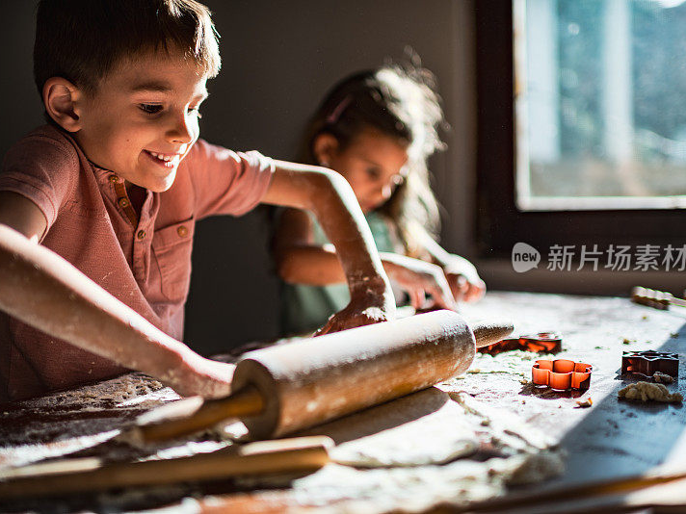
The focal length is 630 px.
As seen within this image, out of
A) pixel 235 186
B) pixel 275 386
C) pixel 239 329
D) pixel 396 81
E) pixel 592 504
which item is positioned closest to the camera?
pixel 592 504

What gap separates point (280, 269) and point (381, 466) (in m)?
0.98

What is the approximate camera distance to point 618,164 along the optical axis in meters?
1.92

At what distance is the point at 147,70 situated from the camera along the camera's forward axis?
830 millimetres

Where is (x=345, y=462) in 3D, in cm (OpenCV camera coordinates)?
(0, 19, 57)

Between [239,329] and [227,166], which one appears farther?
[239,329]

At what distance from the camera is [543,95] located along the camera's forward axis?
1.99m

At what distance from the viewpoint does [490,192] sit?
80.8 inches

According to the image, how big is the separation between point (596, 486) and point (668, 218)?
146cm

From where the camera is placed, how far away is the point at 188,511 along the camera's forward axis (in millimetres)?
471

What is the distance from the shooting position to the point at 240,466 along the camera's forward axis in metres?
0.53

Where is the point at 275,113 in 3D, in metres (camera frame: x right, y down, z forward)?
(-0.22, -0.47, 2.06)

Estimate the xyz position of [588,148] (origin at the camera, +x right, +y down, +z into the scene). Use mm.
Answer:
(771, -341, 1977)

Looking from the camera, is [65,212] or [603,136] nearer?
[65,212]

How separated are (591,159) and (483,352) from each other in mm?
1208

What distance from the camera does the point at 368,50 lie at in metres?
2.10

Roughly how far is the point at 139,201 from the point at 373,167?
665 millimetres

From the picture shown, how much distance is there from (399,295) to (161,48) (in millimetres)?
1206

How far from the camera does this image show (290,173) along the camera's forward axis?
44.9 inches

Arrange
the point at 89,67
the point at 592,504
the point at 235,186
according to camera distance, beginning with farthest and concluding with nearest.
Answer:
the point at 235,186 → the point at 89,67 → the point at 592,504

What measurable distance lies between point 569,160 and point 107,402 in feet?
5.48

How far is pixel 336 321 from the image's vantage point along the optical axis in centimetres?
93

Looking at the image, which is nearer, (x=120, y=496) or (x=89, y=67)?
(x=120, y=496)
